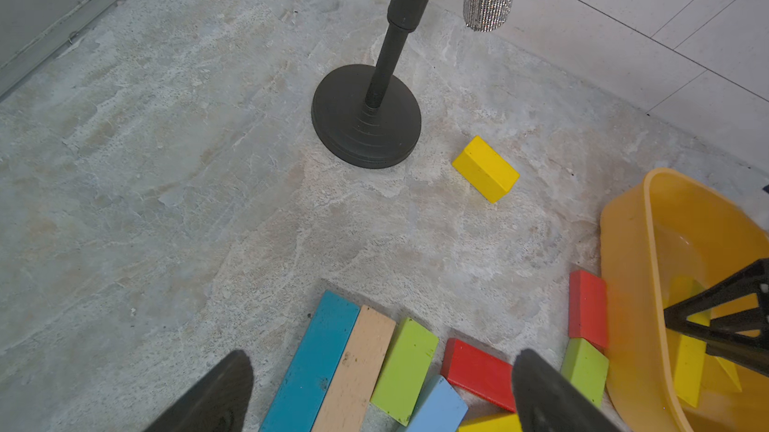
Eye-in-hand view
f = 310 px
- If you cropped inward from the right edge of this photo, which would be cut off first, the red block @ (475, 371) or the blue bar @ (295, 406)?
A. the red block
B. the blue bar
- A
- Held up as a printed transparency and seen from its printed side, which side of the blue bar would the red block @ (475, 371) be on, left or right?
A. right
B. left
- A
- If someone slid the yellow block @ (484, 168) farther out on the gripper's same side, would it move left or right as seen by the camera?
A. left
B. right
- B
